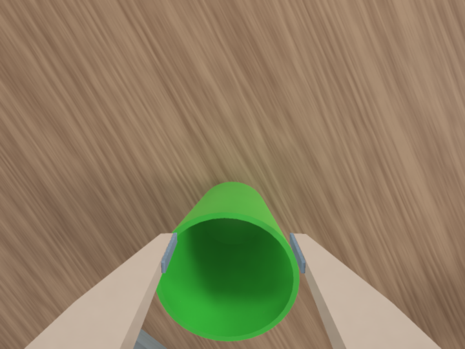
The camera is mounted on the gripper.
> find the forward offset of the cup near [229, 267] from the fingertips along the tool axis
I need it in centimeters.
Moving straight along its axis, the tool tip reaches the level of the cup near [229, 267] after 7.0 centimeters.
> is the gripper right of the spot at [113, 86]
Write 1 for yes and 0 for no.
1
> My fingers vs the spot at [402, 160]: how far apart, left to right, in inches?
The lateral shift required before the jaws line up with the spot at [402, 160] is 4.8 inches right.
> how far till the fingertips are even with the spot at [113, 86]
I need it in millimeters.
Moving straight along its axis, the tool tip reaches the level of the spot at [113, 86] after 100 millimeters.
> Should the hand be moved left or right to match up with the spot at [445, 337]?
Relative to the end effector, the spot at [445, 337] falls on the right.
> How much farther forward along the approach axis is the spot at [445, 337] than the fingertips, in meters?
The forward offset of the spot at [445, 337] from the gripper's fingertips along the tool axis is 0.100 meters.
